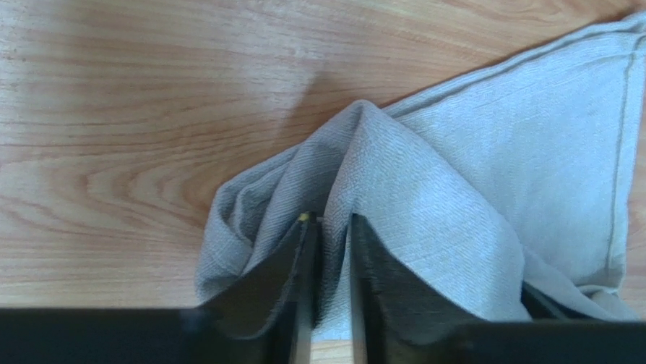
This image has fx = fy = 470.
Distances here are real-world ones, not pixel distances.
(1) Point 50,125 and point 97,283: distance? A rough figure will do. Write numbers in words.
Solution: Five centimetres
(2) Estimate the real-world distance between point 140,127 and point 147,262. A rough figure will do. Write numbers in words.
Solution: Five centimetres
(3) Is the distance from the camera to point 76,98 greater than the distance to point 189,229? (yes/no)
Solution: No
